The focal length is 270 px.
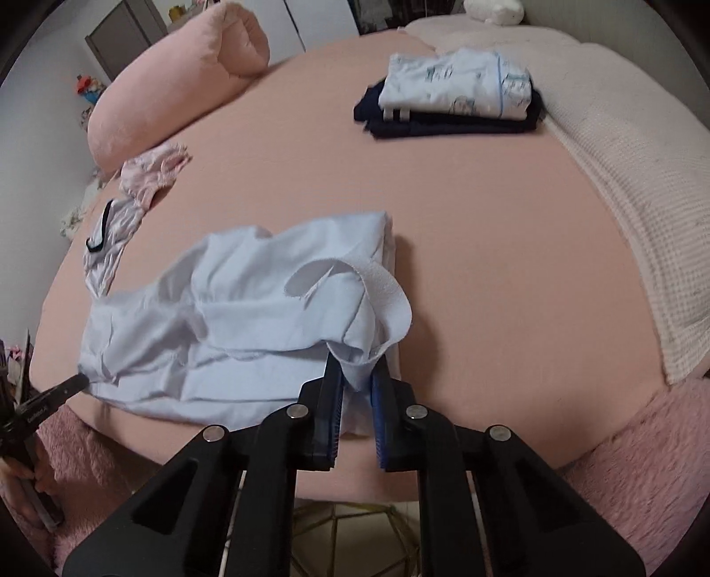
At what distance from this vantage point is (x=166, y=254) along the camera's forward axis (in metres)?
0.305

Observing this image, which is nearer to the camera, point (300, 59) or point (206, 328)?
point (206, 328)

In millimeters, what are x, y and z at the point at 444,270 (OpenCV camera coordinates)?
(64, -13, 185)

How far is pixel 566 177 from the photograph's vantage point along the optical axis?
19.1cm

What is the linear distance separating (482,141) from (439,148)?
0.052 meters

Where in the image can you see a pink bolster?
(178, 84)

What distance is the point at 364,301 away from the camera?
0.386 feet

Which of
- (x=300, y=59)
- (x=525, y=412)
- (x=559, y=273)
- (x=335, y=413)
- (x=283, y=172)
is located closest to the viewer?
(x=335, y=413)

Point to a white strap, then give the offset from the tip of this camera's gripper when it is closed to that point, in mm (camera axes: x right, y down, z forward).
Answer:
(391,293), offset (16, -35, -5)

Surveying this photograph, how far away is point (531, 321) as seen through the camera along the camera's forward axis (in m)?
0.148

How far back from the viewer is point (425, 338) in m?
0.165

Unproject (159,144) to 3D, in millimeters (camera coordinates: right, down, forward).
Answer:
(-754, -568, 745)

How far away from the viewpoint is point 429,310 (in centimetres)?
17.3

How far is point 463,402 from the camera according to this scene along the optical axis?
0.140 m

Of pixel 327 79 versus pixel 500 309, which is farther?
pixel 327 79

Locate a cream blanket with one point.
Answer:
(630,191)

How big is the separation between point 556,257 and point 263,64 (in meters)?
1.114

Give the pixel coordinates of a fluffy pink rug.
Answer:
(644,466)

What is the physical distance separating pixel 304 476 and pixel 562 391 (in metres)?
0.167

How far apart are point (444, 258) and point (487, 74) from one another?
0.239 meters

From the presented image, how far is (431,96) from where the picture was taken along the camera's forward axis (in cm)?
24.1
